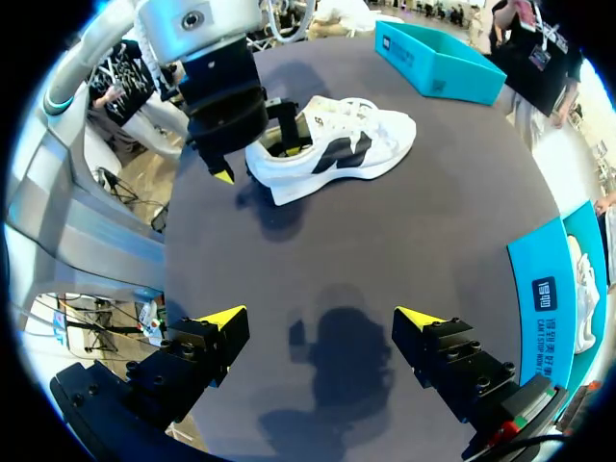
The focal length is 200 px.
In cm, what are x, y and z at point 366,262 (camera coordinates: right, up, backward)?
(6.3, -3.6, -27.7)

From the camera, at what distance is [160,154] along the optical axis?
120.0cm

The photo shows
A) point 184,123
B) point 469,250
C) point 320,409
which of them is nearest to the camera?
point 320,409

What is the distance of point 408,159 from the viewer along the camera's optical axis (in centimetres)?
32.3

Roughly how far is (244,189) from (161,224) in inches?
34.90

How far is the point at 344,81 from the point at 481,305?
1.930 ft

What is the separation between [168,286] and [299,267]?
0.263 metres

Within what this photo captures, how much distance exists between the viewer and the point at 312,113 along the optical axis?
0.249m

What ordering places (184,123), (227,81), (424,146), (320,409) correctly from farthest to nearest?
(184,123) → (424,146) → (320,409) → (227,81)

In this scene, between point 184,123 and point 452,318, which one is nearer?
point 452,318

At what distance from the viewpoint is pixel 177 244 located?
319 millimetres

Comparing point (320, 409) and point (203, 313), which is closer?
point (320, 409)

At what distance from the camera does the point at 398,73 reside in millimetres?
426

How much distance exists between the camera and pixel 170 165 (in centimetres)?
146.8

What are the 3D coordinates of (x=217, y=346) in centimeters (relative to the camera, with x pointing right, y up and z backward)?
(-4.6, -4.9, -7.2)

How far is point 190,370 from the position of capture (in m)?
0.048

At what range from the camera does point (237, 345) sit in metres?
0.094

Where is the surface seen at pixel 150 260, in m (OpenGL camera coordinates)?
(-0.595, -0.082, -0.516)

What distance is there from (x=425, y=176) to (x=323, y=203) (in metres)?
0.186

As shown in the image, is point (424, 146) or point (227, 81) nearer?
point (227, 81)

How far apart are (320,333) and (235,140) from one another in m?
0.247

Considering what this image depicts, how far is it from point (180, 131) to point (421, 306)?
6.324 feet

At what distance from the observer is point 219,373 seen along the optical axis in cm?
6.8
